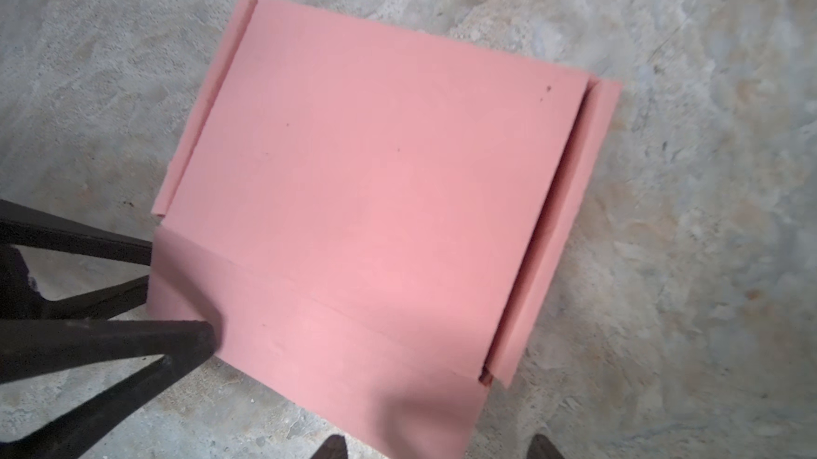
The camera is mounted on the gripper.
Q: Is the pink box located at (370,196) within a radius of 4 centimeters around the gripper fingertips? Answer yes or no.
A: No
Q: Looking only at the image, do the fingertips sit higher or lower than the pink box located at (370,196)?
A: Lower
